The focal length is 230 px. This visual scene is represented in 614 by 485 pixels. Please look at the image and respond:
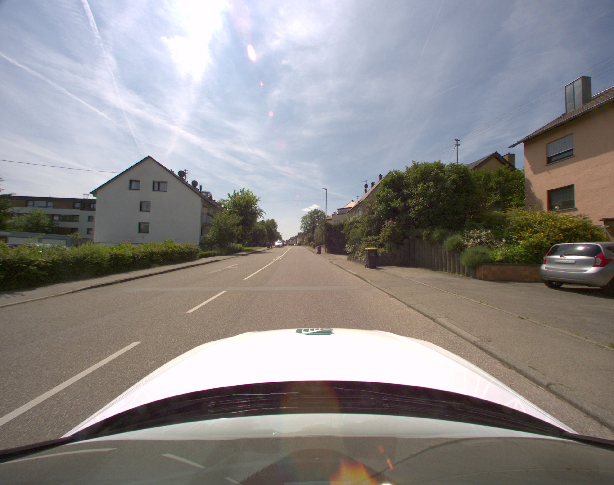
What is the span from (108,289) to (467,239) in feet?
46.2

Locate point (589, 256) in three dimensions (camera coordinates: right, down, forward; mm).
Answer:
(7761, 428, 6397)

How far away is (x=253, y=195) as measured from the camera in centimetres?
3355

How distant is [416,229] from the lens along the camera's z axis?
1290 cm

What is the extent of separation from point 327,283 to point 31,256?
982 cm

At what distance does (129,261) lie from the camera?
1121 cm

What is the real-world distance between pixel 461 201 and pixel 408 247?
3565mm

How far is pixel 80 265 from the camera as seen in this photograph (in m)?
8.93

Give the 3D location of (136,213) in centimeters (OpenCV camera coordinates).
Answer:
(-2178, -336, 2855)

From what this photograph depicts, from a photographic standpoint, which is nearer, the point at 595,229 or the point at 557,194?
the point at 595,229

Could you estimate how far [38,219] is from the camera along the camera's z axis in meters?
46.8

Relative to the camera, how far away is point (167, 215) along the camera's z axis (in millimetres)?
28950

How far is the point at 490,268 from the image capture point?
884cm

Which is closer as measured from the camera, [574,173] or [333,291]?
[333,291]

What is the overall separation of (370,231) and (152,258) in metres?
13.9

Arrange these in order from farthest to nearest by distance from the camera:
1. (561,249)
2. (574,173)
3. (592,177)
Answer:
(574,173)
(592,177)
(561,249)

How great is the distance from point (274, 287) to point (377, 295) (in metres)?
3.38

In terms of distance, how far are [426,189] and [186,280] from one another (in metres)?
12.6

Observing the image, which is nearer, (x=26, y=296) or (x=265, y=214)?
(x=26, y=296)

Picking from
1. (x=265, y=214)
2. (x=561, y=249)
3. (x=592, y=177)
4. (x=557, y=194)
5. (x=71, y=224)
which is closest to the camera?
(x=561, y=249)

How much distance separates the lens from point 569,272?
22.0ft

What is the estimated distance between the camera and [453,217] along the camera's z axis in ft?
39.3

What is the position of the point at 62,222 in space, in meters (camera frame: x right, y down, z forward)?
(-55.67, -4.02, 51.33)
